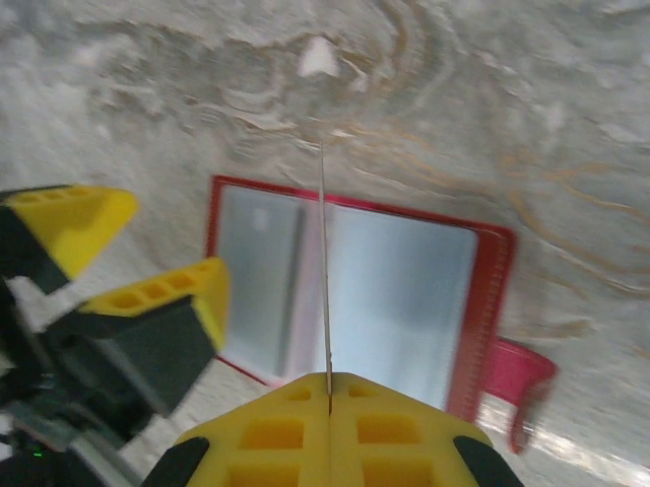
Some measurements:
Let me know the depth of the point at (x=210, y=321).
16.6 centimetres

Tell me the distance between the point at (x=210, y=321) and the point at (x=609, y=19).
17.5 centimetres

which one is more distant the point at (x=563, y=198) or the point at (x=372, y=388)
the point at (x=563, y=198)

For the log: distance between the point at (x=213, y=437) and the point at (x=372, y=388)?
3.3 centimetres

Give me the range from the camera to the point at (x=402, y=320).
16.6 centimetres

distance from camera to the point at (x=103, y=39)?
29.0 centimetres

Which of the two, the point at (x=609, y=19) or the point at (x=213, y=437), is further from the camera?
the point at (x=609, y=19)

